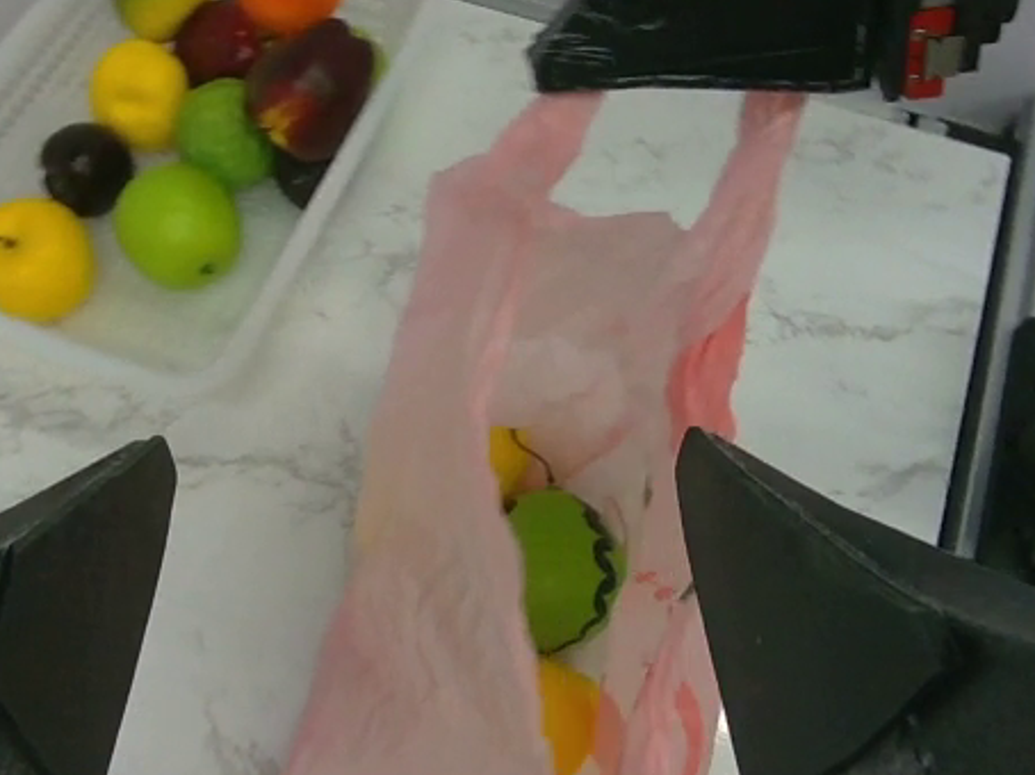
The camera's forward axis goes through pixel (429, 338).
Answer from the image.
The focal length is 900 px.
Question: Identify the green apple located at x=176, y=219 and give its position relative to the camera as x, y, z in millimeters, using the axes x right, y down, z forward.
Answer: (-157, -73, 553)

